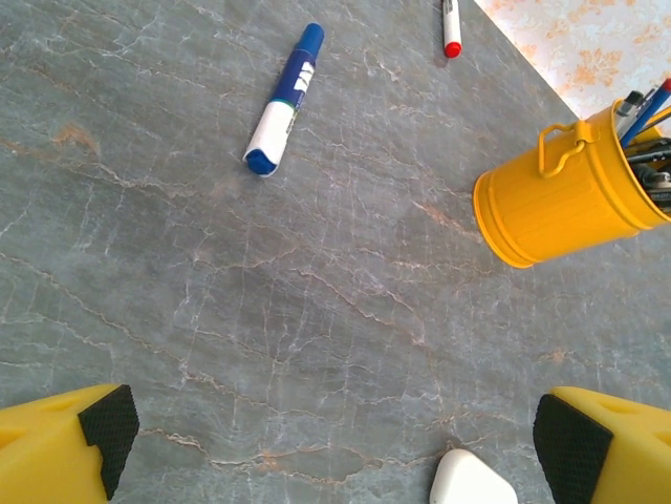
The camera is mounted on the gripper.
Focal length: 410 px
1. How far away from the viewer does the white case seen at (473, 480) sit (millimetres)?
240 millimetres.
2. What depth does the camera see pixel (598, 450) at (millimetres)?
72 millimetres.
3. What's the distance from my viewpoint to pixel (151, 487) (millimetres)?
171 millimetres.
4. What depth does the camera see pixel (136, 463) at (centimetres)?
17.1 centimetres.
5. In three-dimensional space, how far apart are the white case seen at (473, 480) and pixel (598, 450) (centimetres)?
19.8 centimetres.
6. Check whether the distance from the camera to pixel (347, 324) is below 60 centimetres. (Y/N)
Y.
